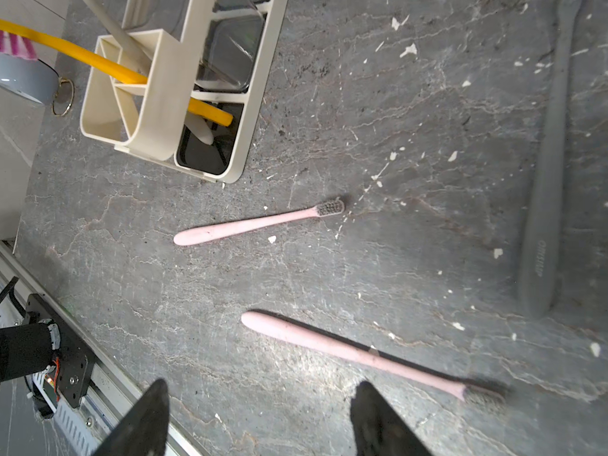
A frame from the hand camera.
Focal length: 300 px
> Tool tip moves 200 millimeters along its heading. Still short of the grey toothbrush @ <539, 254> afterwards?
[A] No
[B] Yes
[A] No
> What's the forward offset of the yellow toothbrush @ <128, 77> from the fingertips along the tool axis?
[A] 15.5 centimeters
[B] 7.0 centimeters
[A] 15.5 centimeters
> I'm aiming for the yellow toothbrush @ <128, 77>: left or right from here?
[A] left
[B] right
[A] left
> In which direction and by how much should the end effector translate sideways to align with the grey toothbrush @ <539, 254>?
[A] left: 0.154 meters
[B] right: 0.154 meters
[B] right: 0.154 meters
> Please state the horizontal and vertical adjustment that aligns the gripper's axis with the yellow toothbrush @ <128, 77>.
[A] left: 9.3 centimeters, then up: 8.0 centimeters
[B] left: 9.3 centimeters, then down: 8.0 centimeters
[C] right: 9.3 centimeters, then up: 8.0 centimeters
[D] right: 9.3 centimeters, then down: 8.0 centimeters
[A] left: 9.3 centimeters, then up: 8.0 centimeters
